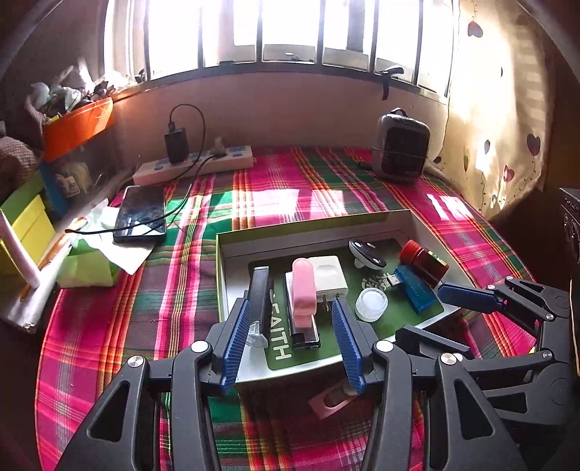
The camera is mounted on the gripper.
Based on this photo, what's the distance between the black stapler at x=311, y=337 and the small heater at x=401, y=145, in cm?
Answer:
Approx. 38.0 centimeters
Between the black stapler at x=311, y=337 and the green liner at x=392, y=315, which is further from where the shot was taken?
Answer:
The green liner
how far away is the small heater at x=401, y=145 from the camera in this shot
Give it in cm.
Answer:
Approx. 35.7 centimeters
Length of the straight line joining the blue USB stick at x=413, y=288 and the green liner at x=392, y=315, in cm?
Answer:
Approx. 3.6 centimeters
